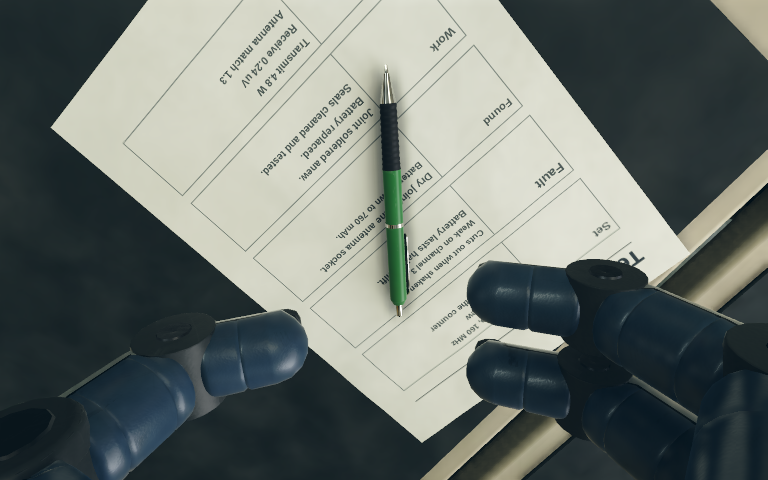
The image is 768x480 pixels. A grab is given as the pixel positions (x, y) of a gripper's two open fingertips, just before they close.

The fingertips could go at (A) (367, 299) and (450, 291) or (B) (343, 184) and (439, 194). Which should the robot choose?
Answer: B

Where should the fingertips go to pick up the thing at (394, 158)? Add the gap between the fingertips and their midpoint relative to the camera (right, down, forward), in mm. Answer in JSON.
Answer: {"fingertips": [[364, 203], [422, 200]], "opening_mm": 33, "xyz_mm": [5, -21, 242]}

